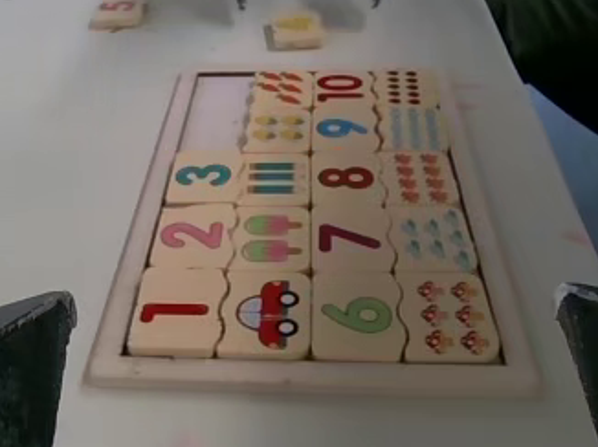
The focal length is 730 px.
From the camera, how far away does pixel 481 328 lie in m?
0.227

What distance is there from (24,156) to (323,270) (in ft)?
0.485

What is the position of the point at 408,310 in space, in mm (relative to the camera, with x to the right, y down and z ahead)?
(34, 28, 231)

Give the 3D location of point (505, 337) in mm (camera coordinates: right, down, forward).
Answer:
(63, 35, 226)

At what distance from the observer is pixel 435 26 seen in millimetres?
406

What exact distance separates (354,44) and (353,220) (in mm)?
156

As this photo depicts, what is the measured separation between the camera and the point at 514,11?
3.191 feet

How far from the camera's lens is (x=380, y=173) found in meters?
0.289

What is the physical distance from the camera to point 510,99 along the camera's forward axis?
34.5 cm

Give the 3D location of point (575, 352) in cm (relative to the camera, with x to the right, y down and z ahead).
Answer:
(3.7, 1.7, 9.9)

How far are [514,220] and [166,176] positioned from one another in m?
0.135

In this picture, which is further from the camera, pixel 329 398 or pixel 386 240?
pixel 386 240

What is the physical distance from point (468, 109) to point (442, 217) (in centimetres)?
8.9

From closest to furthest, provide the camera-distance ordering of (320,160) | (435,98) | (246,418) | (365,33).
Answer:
(246,418) → (320,160) → (435,98) → (365,33)

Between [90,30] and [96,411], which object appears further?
[90,30]

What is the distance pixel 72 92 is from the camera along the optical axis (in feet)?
1.149

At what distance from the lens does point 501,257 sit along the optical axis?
25.5 centimetres

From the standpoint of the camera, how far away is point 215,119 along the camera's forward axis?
1.069ft

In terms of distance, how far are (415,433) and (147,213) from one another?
0.423 feet

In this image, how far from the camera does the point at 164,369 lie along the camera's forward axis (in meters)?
0.216

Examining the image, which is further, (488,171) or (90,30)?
(90,30)

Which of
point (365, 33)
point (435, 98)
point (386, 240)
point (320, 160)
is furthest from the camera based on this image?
point (365, 33)

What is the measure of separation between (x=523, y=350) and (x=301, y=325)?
0.067 metres
